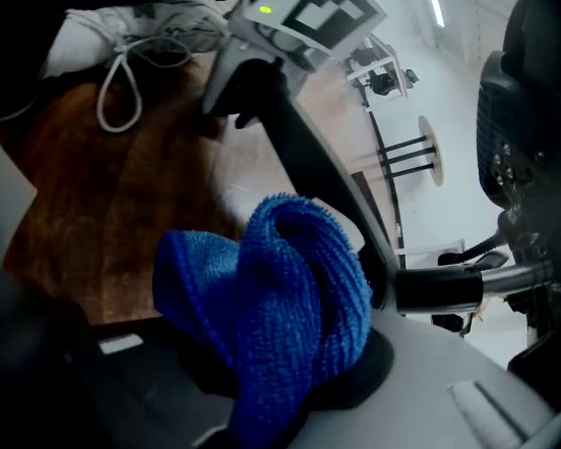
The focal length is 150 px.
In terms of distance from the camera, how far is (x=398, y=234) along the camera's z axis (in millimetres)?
1909

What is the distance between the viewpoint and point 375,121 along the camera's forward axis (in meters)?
2.004

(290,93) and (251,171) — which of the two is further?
(251,171)

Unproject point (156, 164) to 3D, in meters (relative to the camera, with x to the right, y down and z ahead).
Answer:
(-0.139, -0.065, 0.137)

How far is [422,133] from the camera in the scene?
1.456m

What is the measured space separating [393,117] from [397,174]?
1014 mm

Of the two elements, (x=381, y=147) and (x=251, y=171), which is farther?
(x=381, y=147)

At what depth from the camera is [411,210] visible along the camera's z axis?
1.793 metres

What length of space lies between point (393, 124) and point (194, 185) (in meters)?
2.969

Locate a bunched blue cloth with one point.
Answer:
[282, 290]

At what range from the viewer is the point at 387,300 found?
4.32 inches

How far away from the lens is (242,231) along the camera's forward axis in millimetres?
209

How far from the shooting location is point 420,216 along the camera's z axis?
1.709 meters

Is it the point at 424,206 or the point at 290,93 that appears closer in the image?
the point at 290,93

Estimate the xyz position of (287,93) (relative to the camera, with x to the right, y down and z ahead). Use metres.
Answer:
(0.005, -0.131, 0.124)

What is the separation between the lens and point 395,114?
1.775 metres

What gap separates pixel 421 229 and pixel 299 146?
2547 millimetres

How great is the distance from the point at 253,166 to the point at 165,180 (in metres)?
0.133
